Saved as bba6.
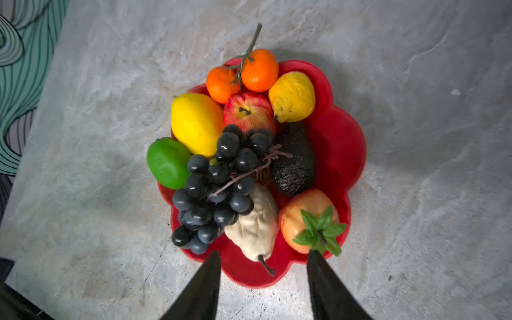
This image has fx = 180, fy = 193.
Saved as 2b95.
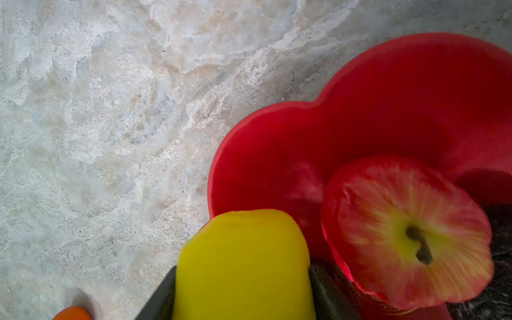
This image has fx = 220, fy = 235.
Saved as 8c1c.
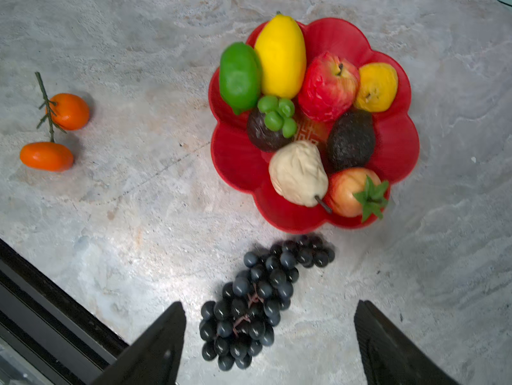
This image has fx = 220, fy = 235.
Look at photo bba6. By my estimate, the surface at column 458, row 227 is 191 mm from the camera.
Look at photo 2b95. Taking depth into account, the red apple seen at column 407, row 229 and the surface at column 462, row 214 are 20 mm apart.
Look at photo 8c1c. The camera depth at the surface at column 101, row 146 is 298 mm.
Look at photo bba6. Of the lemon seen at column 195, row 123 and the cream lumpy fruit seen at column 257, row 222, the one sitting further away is the lemon.
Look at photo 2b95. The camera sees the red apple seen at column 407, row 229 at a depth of 95 mm.
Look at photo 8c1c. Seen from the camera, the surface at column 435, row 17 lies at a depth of 321 mm.
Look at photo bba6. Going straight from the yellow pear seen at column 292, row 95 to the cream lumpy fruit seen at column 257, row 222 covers 127 mm.
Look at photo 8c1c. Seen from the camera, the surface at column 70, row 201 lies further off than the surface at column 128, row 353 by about 222 mm.
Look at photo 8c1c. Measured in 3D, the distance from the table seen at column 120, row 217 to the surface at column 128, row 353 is 257 mm.
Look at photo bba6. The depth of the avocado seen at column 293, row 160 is 193 mm.
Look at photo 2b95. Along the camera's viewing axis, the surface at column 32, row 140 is 238 mm out.
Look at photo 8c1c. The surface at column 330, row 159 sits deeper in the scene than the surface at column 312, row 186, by 48 mm.
